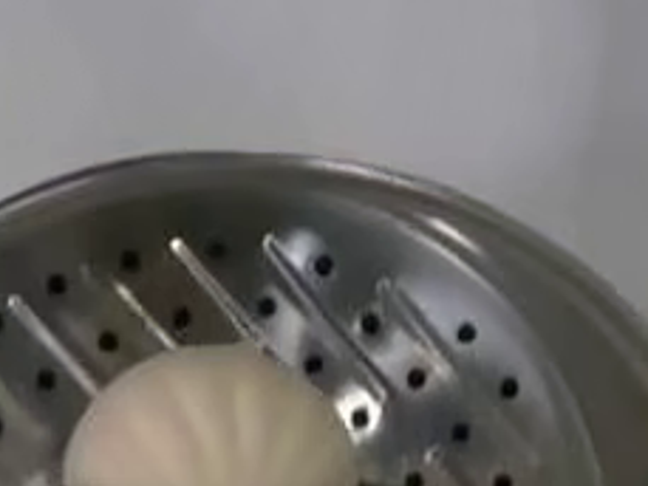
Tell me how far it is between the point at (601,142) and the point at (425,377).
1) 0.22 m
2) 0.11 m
1) 0.22 m

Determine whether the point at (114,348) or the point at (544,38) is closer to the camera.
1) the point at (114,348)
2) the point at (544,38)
1) the point at (114,348)

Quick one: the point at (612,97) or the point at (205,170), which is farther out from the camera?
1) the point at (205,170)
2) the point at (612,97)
2) the point at (612,97)

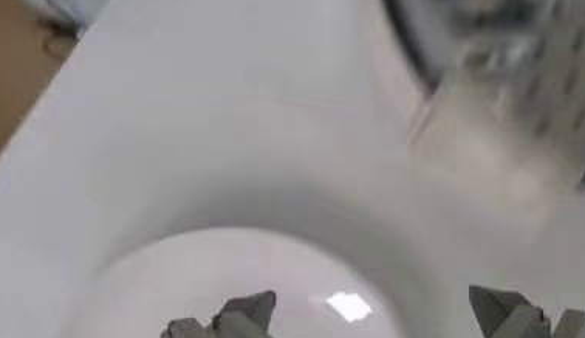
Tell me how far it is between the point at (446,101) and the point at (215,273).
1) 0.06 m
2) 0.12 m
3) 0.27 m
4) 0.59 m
3) 0.27 m

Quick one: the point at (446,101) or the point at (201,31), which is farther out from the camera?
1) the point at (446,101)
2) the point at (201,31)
2) the point at (201,31)

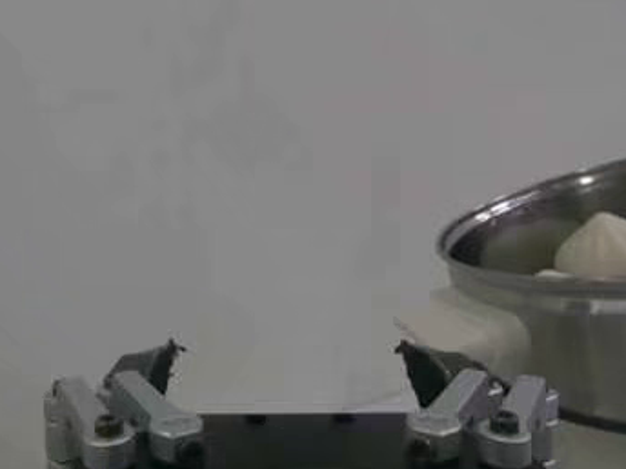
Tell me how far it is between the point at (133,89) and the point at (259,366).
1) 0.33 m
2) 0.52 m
1) 0.33 m

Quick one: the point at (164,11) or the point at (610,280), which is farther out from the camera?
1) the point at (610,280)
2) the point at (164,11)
2) the point at (164,11)

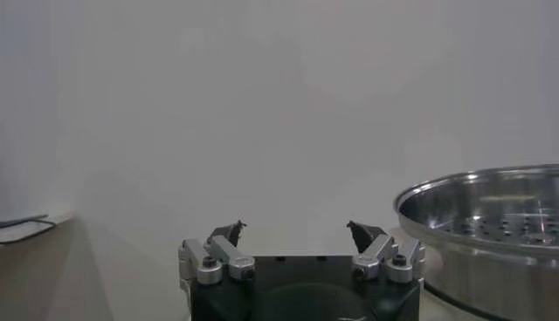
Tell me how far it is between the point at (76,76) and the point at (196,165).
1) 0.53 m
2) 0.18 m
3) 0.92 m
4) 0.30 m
4) 0.30 m

